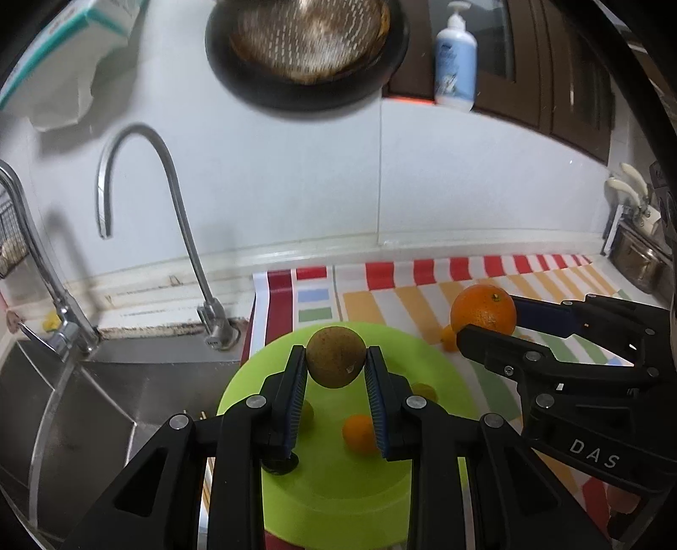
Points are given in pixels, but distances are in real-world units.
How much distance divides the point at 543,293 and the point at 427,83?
1.259ft

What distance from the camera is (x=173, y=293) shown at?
34.2cm

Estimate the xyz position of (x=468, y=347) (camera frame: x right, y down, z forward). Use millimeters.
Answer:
(67, 30, 117)

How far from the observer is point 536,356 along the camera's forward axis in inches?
3.06

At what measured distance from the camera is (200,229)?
31.4 centimetres

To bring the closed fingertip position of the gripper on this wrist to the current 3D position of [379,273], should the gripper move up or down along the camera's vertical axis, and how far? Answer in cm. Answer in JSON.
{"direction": "up", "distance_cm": 5.4}

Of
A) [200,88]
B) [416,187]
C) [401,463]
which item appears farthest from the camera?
[416,187]

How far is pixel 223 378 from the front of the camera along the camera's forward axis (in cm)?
26.4

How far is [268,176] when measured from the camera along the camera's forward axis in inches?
11.45

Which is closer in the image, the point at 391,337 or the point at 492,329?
the point at 492,329

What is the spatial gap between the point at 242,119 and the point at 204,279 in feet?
0.62

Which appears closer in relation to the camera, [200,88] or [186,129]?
[200,88]

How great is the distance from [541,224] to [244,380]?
0.57 metres

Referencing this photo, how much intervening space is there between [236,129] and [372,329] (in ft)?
0.91

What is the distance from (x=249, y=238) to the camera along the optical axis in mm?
336

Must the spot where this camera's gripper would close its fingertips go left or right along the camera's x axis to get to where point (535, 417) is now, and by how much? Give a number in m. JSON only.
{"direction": "right", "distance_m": 0.067}

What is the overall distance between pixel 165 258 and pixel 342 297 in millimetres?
271

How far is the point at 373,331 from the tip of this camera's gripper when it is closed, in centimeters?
14.3

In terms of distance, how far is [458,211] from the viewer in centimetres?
35.4

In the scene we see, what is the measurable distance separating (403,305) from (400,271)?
61 mm

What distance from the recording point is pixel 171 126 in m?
0.22

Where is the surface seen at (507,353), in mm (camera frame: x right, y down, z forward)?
(76, 29, 94)

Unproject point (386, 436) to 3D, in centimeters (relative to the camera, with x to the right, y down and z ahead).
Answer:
(1.5, 4.3, 6.5)

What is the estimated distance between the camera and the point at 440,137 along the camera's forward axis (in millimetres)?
284

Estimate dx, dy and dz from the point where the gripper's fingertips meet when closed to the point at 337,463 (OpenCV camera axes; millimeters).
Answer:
(1, 103, 40)

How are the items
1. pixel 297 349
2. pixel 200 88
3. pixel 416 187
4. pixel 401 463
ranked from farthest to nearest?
1. pixel 416 187
2. pixel 200 88
3. pixel 401 463
4. pixel 297 349

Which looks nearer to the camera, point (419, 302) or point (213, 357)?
point (213, 357)
